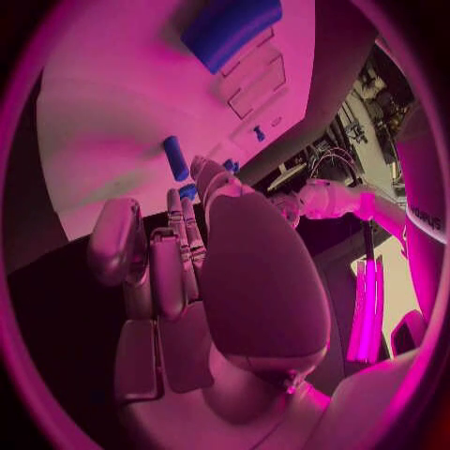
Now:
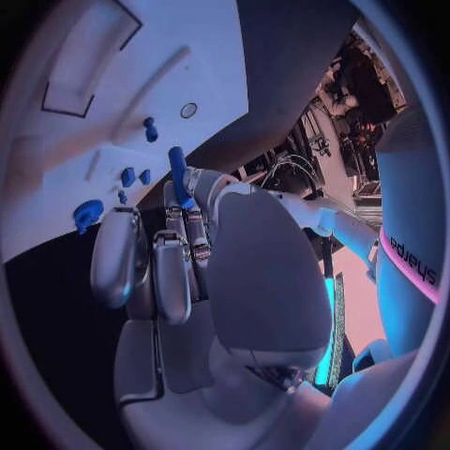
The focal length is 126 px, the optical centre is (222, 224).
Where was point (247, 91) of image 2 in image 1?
[306, 105]
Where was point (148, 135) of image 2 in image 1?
[259, 137]
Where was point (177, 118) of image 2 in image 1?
[269, 126]
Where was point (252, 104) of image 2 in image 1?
[307, 111]
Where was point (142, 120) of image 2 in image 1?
[254, 126]
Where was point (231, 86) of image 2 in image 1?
[299, 105]
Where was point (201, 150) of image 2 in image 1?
[269, 148]
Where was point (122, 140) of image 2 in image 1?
[238, 137]
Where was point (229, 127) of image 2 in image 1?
[290, 130]
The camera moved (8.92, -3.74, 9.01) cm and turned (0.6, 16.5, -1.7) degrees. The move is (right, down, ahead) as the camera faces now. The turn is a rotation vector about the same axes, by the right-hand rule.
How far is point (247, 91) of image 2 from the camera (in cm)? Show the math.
In image 1: (306, 105)
Lens distortion: too large to triangulate
Estimated depth ≈ 15.4 cm
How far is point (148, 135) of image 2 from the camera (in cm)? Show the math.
In image 1: (259, 137)
Lens distortion: too large to triangulate
Estimated depth ≈ 10.8 cm
